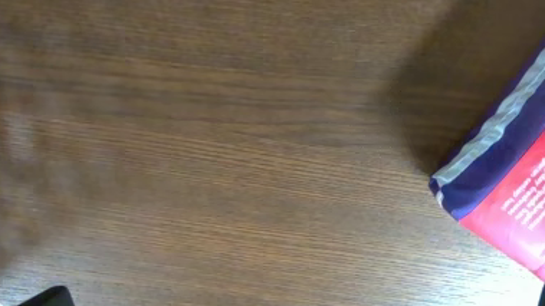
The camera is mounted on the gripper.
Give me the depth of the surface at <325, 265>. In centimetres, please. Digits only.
27.9
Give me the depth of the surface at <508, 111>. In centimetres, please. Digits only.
21.8
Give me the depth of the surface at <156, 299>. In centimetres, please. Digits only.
29.1
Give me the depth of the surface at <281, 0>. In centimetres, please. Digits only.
24.3
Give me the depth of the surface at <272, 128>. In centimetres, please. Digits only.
26.0
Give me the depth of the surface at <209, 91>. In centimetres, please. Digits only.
25.7
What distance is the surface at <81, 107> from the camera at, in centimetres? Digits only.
26.3
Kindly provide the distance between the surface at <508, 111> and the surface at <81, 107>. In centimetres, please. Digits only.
22.4
